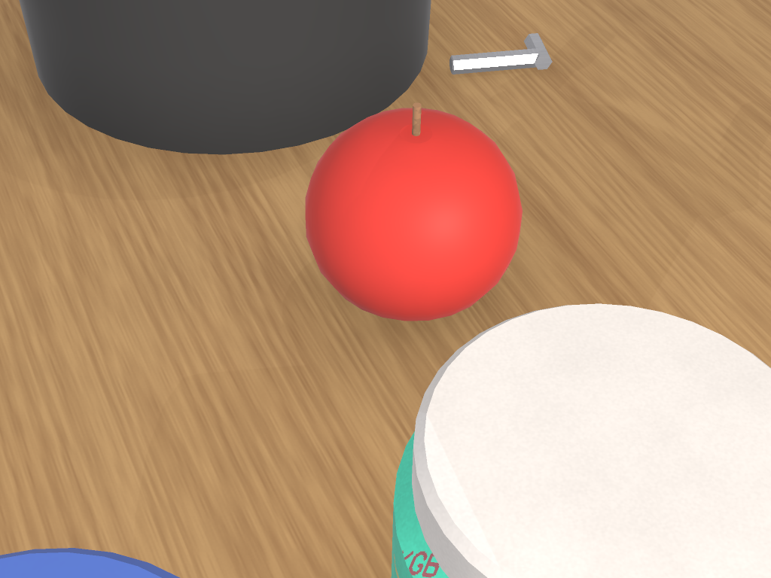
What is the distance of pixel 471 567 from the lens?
211 millimetres

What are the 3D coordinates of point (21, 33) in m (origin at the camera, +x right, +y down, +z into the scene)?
(-0.154, -0.108, 0.511)

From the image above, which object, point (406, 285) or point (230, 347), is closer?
point (406, 285)

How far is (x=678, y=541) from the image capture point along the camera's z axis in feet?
0.70

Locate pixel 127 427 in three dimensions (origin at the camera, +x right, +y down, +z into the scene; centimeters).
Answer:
(-7.6, 4.1, 35.4)

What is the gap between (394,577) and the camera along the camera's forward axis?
0.823 ft

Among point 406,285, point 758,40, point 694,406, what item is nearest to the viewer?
point 694,406

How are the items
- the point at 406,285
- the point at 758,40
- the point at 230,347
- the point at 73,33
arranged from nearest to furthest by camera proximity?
the point at 406,285 < the point at 230,347 < the point at 73,33 < the point at 758,40

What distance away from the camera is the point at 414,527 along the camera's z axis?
0.768ft

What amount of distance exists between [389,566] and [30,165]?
0.713 feet

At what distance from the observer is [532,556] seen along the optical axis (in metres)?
0.21

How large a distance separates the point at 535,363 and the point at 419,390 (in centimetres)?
12.6

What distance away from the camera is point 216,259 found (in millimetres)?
409

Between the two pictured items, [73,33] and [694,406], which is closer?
[694,406]

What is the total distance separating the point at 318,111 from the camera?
0.45 m

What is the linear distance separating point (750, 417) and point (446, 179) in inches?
5.43

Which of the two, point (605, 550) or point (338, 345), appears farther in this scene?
point (338, 345)

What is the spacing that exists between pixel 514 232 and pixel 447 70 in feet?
0.49

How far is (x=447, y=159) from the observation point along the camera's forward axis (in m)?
0.35

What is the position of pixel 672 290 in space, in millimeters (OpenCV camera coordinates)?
(95, 1, 400)

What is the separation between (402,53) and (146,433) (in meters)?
0.19

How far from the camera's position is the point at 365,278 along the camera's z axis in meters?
0.35

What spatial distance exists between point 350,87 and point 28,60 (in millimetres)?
142
